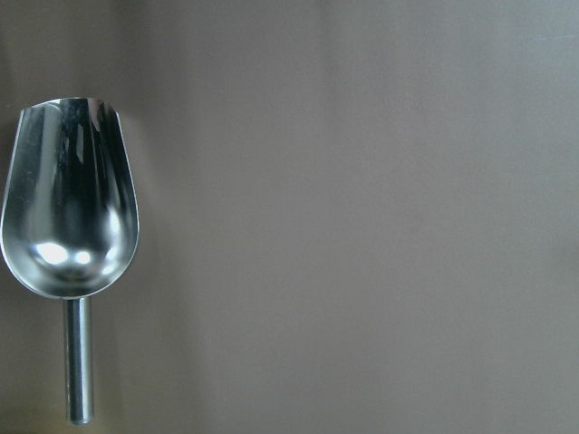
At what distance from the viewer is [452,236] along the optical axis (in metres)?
0.36

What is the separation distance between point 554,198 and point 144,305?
36.4 centimetres

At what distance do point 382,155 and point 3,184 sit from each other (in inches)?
11.94

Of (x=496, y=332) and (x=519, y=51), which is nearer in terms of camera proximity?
(x=519, y=51)

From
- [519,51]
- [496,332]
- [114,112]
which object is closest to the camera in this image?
[114,112]

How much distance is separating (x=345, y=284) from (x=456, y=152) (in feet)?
0.47

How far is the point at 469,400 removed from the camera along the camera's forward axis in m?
0.39

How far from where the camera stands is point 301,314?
0.37m

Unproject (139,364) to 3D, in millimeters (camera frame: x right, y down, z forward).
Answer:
(-130, 129, 365)

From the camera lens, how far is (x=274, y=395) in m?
0.38

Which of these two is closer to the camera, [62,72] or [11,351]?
[62,72]

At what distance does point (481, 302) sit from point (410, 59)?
0.22m

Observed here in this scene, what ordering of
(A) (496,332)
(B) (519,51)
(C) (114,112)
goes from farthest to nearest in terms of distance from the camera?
1. (A) (496,332)
2. (B) (519,51)
3. (C) (114,112)

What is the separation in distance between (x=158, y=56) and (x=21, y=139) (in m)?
0.12

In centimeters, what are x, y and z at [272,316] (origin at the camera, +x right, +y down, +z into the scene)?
(-1.5, 8.7, 36.5)

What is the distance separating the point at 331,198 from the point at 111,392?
0.26 m

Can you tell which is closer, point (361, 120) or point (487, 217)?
point (361, 120)

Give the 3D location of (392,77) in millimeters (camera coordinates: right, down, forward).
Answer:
(82, -111, 334)

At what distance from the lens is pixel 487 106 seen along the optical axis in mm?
343

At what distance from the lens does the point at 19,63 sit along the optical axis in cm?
31.5

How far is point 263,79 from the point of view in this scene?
32.8 cm

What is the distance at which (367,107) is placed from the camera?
33.7cm

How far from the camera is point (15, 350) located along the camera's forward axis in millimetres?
355
